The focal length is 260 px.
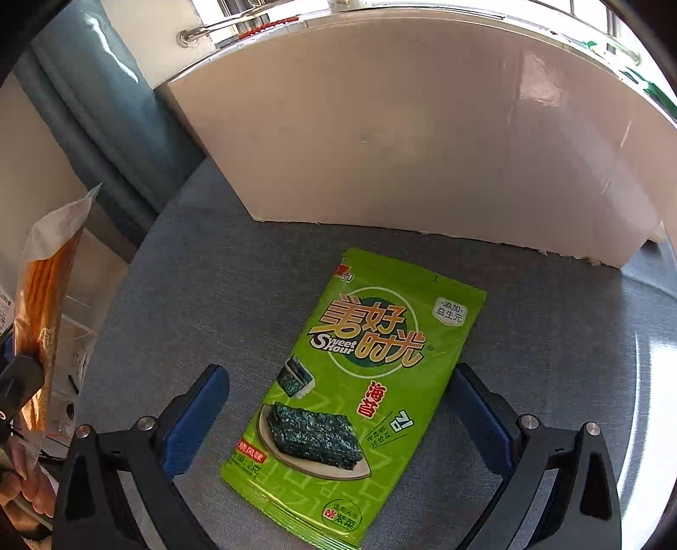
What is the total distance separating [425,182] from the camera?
4.40 inches

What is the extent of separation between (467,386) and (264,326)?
0.349 feet

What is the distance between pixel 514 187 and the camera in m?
0.096

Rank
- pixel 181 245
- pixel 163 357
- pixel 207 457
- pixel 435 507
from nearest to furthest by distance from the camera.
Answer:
1. pixel 435 507
2. pixel 207 457
3. pixel 163 357
4. pixel 181 245

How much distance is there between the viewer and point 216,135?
0.107 m

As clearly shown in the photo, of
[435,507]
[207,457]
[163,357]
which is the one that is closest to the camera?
[435,507]

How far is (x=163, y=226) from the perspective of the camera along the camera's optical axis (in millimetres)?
219

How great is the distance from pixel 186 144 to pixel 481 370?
65.4 centimetres

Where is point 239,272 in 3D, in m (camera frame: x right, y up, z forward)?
(-0.064, 0.002, 0.163)

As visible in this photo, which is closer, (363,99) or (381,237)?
(363,99)

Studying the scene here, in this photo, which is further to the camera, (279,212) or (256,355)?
(279,212)

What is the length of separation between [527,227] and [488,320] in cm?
5.6

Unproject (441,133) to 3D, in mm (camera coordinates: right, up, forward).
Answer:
(40, 56, 87)

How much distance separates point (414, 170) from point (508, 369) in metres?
0.102

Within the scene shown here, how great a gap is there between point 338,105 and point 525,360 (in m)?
0.140

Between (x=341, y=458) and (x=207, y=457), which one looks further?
(x=207, y=457)

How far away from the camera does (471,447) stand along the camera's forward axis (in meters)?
0.087

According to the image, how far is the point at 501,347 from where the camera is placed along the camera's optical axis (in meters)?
0.107

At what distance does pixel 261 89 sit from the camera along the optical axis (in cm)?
8.3

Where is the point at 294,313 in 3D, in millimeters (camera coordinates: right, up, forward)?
(-23, -20, 139)

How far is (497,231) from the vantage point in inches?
4.89

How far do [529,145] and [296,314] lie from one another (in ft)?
0.457

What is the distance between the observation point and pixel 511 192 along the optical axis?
9.9 cm
